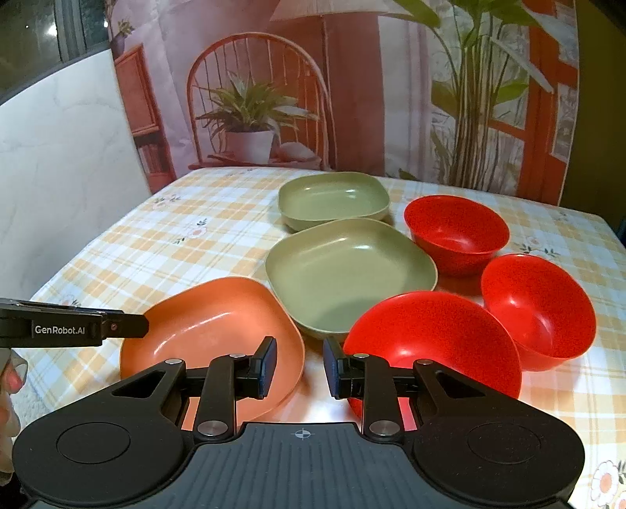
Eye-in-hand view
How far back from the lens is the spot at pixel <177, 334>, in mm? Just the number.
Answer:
263
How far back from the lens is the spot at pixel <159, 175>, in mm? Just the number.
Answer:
920
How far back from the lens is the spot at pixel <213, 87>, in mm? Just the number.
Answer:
619
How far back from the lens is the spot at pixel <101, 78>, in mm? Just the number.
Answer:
736
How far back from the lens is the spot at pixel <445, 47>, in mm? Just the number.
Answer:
360
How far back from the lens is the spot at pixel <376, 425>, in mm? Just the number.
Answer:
57
